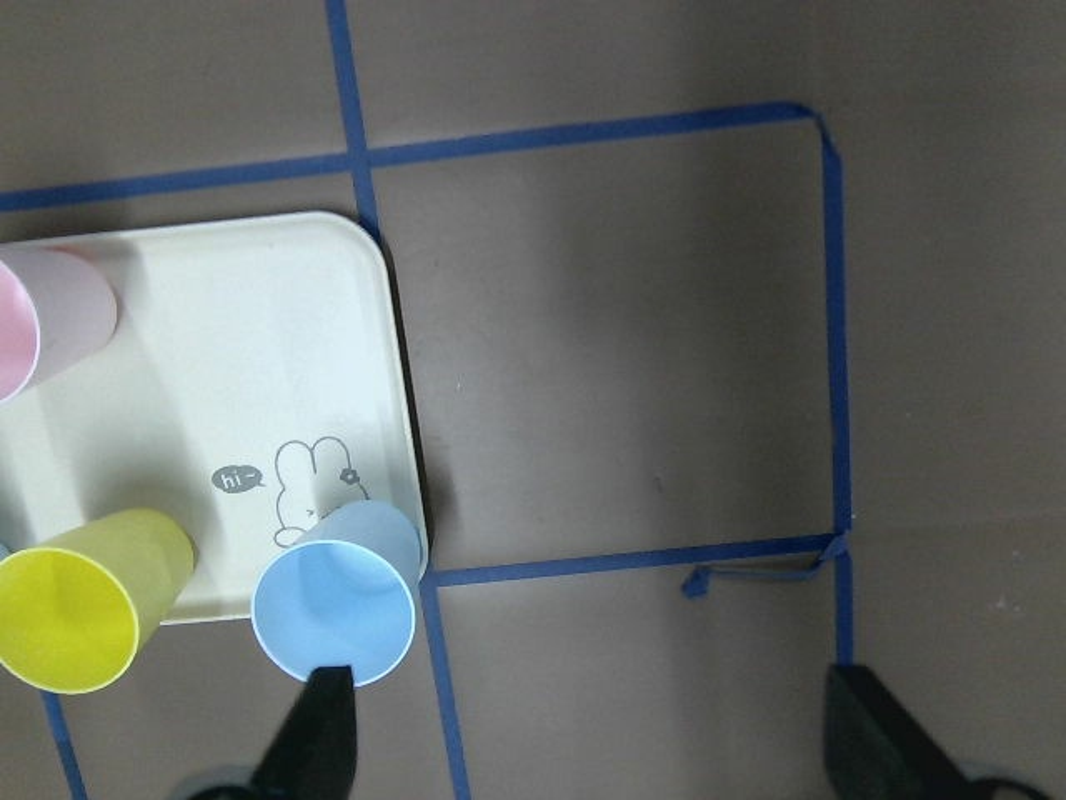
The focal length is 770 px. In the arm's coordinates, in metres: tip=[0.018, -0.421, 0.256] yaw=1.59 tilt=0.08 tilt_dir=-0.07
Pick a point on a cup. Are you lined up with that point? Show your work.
Cup: pixel (87, 595)
Spot straight below the gripper: (565, 414)
Gap right in the image ≈ -0.256 m
Gap up in the image ≈ -0.084 m
Image right, in the arm's axes = (cos(yaw), sin(yaw)) = (cos(1.59), sin(1.59)) = (-0.019, 1.000)
Image up, in the arm's axes = (-sin(yaw), cos(yaw)) = (-1.000, -0.019)
Move = gap right × image right + gap up × image up = -0.256 × (-0.019, 1.000) + (-0.084) × (-1.000, -0.019) = (0.089, -0.254) m
Target = tip + move = (0.018, -0.421) + (0.089, -0.254) = (0.107, -0.675) m
Length of the move = √(0.089² + (-0.254)²) = 0.269 m
Lined up (within 0.02 m)? 0.269 ≥ 0.02, so no
